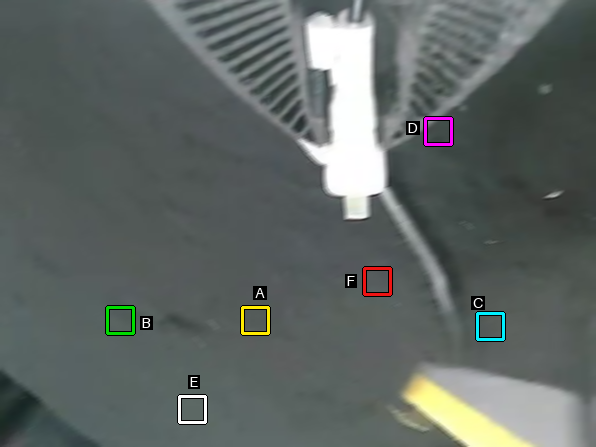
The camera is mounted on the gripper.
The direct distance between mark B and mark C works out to 20.0 cm.
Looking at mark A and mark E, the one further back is mark E.
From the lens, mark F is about 22.7 cm away.
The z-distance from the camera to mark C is 21.8 cm.
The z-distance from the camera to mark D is 18.7 cm.
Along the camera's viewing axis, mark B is 29.8 cm out.
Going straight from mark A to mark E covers 9.0 cm.
